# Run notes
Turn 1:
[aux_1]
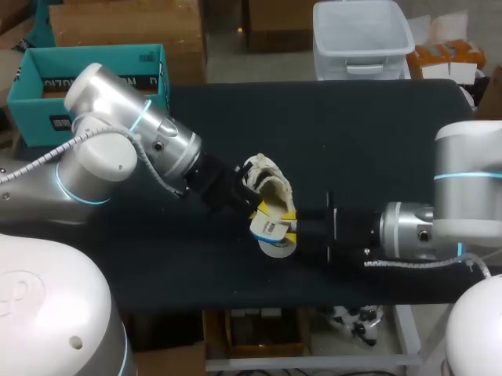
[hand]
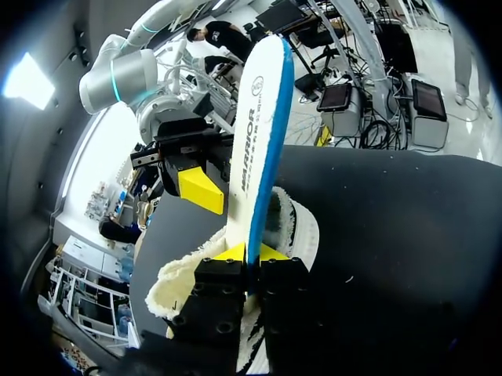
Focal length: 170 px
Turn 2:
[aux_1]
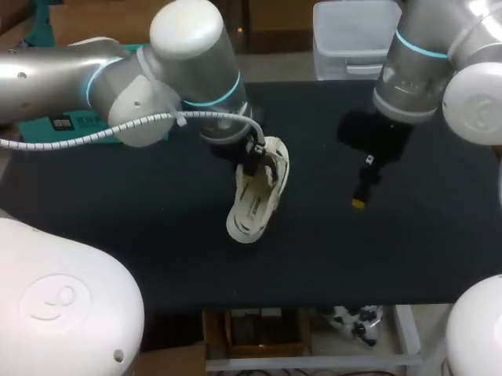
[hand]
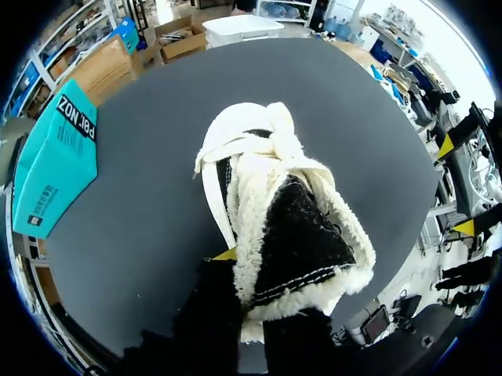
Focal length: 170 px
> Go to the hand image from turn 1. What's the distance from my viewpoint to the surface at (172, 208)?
16.9 in
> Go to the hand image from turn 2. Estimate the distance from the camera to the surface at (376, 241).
8.4 in
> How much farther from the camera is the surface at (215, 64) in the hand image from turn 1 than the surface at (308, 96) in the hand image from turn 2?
61.1 in
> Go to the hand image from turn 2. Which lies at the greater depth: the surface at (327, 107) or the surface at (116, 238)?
The surface at (327, 107)
